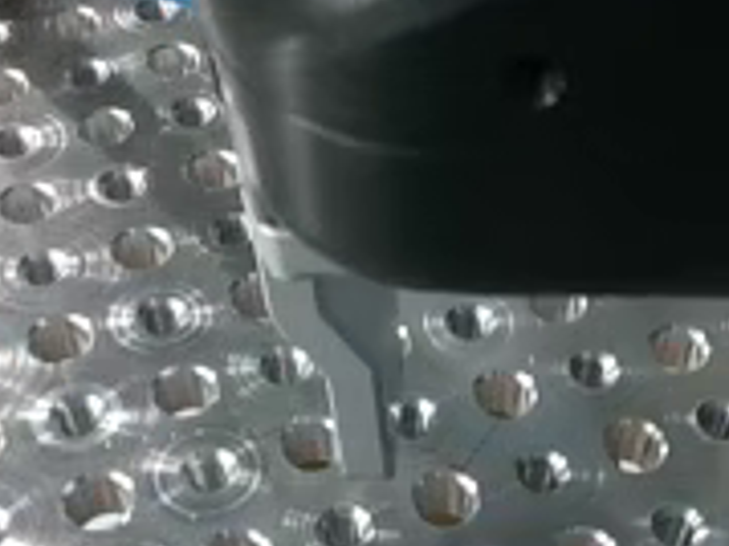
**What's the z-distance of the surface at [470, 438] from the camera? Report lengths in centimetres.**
Approximately 17.1 cm.

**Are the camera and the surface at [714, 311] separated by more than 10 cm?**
yes

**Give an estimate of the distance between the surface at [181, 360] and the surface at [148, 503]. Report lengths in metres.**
Roughly 0.024 m.

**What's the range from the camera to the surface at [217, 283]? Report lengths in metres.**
The surface at [217, 283] sits about 0.190 m away.

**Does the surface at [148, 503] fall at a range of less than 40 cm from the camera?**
yes

